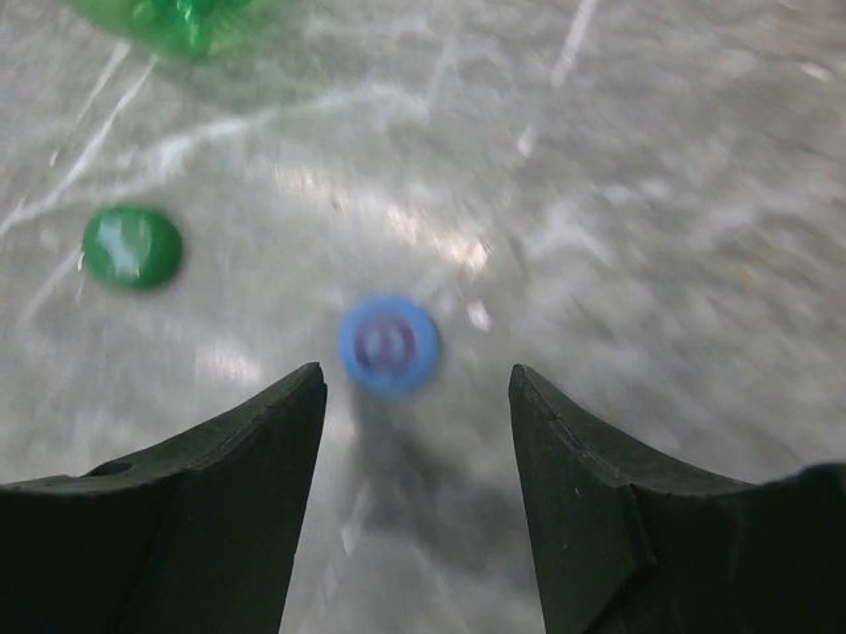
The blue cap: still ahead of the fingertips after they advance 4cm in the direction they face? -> Nope
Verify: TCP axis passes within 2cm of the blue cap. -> Yep
